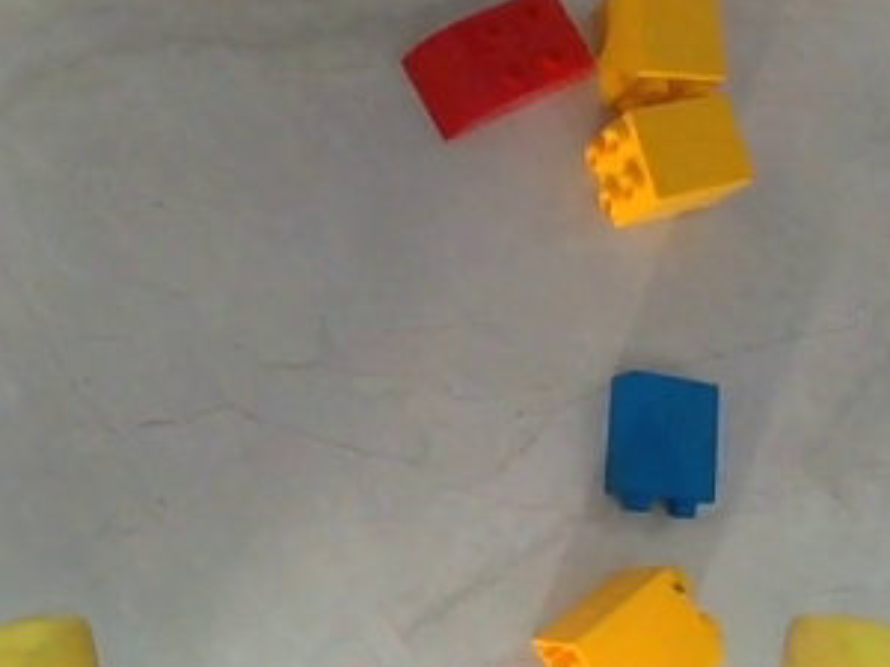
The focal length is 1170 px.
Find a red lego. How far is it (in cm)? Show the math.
Location: (511, 54)
Endpoints: (419, 97), (575, 24)
Size in pixels = sqrt((575 - 419)**2 + (97 - 24)**2) = 172 px
Actual size ~ 5.9 cm
Depth = focal length * actual size / size in pixels = 1170 * 5.9 / 172 = 40.1 cm
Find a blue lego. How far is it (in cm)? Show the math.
Location: (663, 419)
Endpoints: (659, 501), (667, 374)
Size in pixels = sqrt((667 - 659)**2 + (501 - 374)**2) = 127 px
Actual size ~ 4.0 cm
Depth = focal length * actual size / size in pixels = 1170 * 4.0 / 127 = 36.9 cm
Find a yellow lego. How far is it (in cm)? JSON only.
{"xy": [636, 647], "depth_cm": 33.0}
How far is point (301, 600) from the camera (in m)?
0.337
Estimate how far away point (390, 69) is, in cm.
39.2
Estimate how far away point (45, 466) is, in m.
0.327
